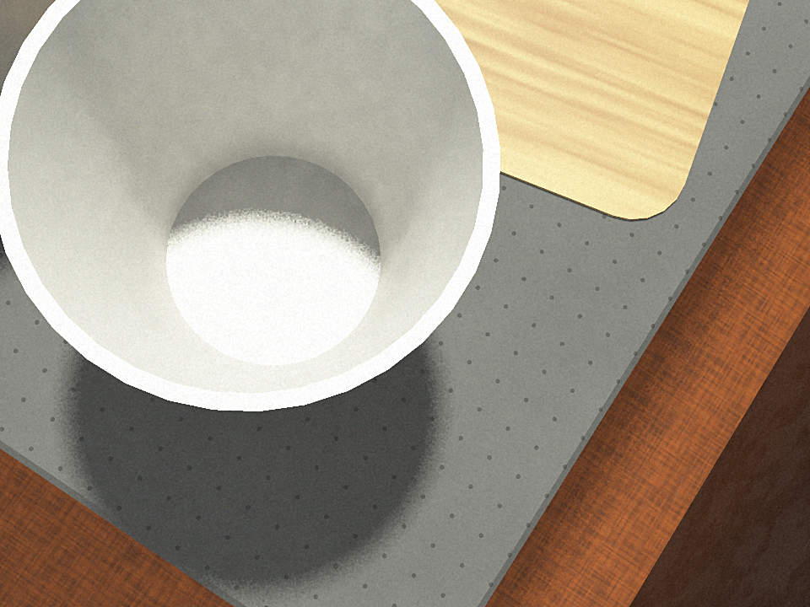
Tell me the distance from the viewpoint to point (218, 325). In cm, please. Tell me briefly. -> Estimated at 28.1cm.
Which one's further back, the cup located at (245, 189) or point (171, 396)? Answer in a sentence. -> The cup located at (245, 189) is further.
Depth to point (127, 90), please. In cm, please. Tell me briefly. -> Somewhere near 22.5cm.
